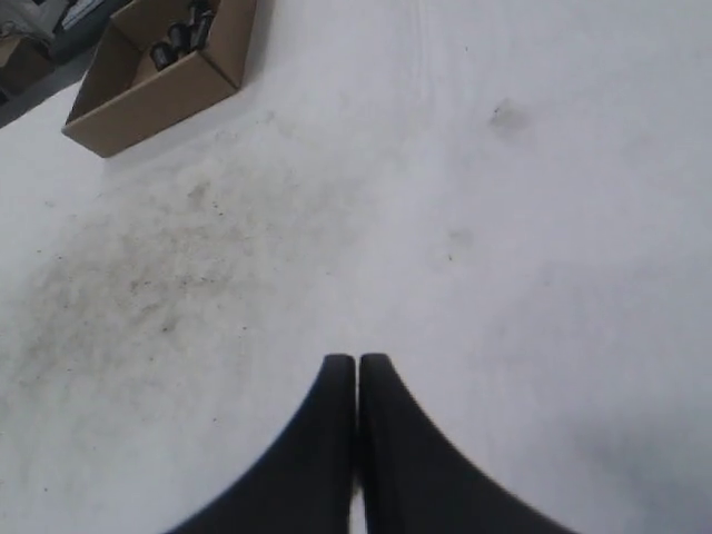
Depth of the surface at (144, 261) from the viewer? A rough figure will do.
About 36 cm.

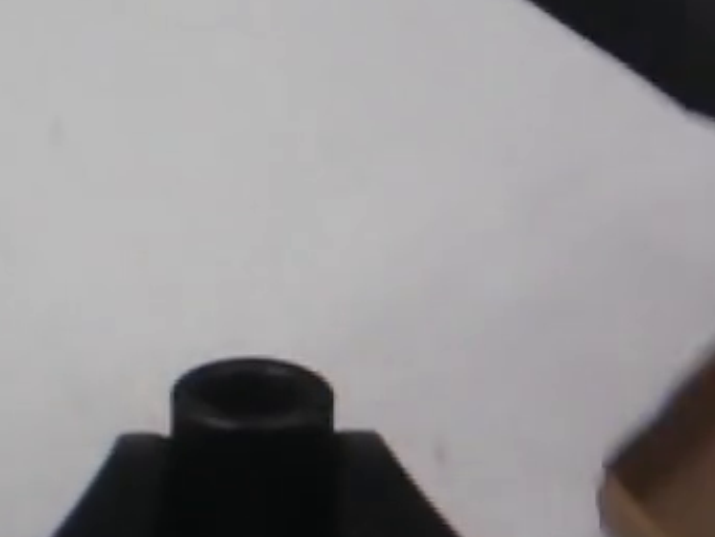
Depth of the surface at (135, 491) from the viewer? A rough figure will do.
About 10 cm.

